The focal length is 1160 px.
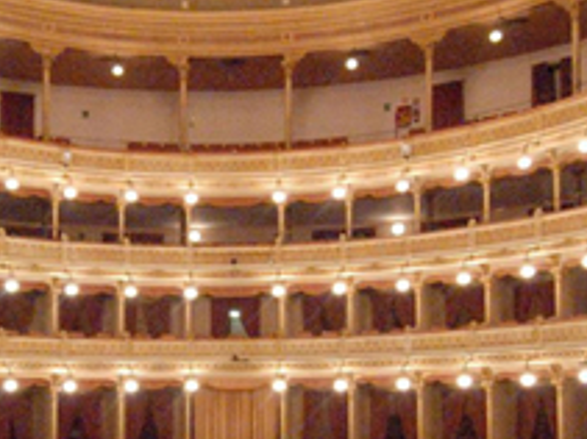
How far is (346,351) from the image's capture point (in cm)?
3337

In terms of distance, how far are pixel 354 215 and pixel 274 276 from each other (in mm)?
4222

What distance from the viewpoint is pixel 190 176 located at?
114 ft

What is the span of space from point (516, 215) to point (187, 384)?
1089cm

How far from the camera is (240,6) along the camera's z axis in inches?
1396

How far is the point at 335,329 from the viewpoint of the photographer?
119 feet

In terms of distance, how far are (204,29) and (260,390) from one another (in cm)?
1105

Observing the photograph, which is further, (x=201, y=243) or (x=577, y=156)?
(x=201, y=243)

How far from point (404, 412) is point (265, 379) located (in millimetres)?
4371

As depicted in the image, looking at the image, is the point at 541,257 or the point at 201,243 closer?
the point at 541,257

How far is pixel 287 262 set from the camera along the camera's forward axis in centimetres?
3455

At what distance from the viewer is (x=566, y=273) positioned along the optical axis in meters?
30.6

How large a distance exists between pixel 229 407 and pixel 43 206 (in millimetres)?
8853

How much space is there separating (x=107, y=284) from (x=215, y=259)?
3.32 meters

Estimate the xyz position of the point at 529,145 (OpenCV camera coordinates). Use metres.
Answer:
(6.24, -1.96, 31.21)

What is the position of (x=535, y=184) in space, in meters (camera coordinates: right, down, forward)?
(7.03, -1.02, 34.35)

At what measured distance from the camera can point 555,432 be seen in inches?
1258

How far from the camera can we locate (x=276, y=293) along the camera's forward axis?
34.4 meters

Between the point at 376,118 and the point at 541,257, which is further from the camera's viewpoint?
the point at 376,118

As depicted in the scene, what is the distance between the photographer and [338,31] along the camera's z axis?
115 feet

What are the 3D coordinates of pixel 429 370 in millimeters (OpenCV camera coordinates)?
(3705, 4151, 32057)
